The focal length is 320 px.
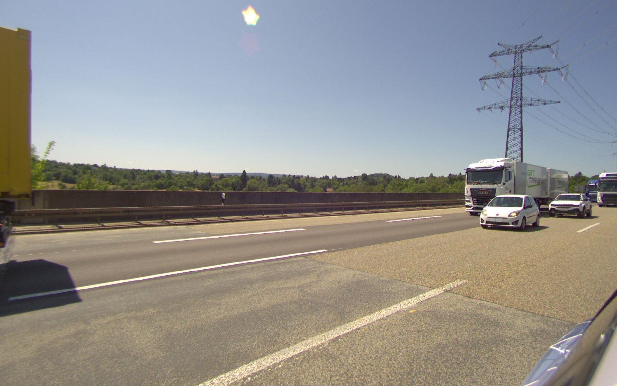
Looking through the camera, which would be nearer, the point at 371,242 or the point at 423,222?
the point at 371,242

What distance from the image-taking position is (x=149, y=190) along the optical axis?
14604 millimetres

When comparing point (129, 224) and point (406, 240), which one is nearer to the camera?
point (406, 240)

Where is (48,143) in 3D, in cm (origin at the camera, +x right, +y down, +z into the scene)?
(-1389, -239, 1733)

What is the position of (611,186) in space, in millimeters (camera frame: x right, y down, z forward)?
(34825, -358, 36156)

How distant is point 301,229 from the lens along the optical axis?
1253 centimetres

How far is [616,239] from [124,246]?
1518cm

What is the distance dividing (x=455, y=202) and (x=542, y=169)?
9356 mm

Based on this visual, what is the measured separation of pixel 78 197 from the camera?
12850mm

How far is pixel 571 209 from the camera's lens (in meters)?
20.0

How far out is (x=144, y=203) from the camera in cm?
1449

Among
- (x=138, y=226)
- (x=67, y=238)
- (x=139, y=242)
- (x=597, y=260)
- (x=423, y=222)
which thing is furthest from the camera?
(x=423, y=222)

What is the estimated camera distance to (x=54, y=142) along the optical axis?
17590 mm

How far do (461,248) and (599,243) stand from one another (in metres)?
4.70

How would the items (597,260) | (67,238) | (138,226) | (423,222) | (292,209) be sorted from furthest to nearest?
(292,209) > (423,222) > (138,226) > (67,238) > (597,260)

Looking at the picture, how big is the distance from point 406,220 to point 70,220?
15281mm

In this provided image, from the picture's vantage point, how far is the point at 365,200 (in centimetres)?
2500

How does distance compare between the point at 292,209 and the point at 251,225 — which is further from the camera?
the point at 292,209

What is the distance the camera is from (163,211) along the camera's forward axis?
1387 centimetres

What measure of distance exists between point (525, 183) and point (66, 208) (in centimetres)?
2630

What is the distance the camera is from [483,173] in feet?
73.4

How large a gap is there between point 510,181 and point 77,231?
75.8 feet

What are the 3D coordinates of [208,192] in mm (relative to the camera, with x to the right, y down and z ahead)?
(-4943, 160, 16482)
